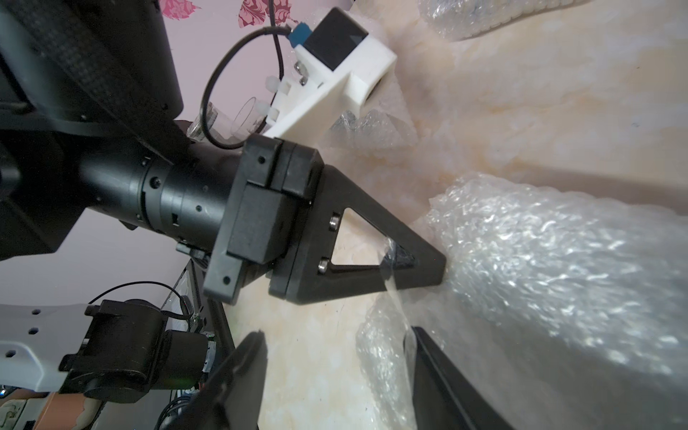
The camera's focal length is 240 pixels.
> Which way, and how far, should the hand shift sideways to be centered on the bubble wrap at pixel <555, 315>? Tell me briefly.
Roughly 8.7 centimetres to the right.
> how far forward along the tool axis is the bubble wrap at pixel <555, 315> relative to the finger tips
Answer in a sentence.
I'd say 0.6 centimetres.
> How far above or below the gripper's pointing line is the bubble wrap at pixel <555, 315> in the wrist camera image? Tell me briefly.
Approximately 0.9 centimetres up.
